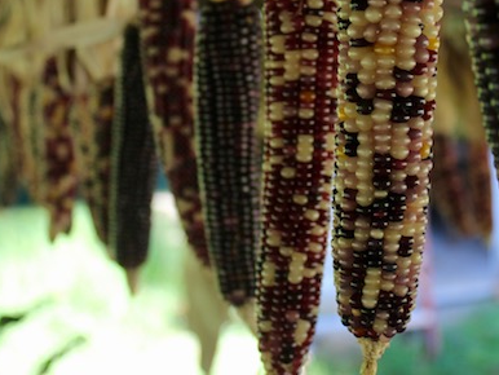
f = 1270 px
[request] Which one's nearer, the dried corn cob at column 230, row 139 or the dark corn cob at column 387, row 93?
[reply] The dark corn cob
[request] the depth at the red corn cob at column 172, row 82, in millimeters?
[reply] 732 millimeters
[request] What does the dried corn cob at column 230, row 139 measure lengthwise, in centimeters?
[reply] 15.9 centimeters
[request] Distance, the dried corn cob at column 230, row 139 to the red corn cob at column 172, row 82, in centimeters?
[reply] 8.4 centimeters
